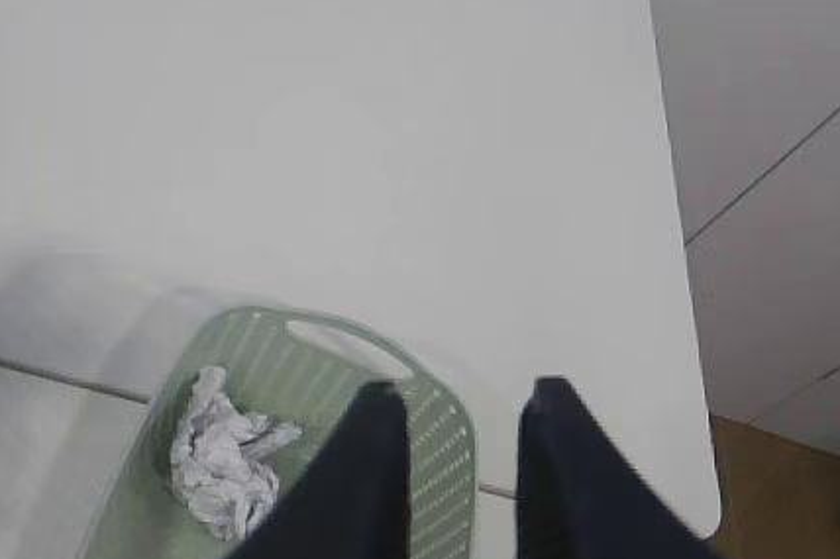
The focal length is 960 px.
Question: Left or right: where is the pale green woven basket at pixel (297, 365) relative to the jaws?
Answer: Left.

Question: Tell me whether the jaws would still fall short of the pale green woven basket once pushed 20cm along their axis.
Answer: Yes.

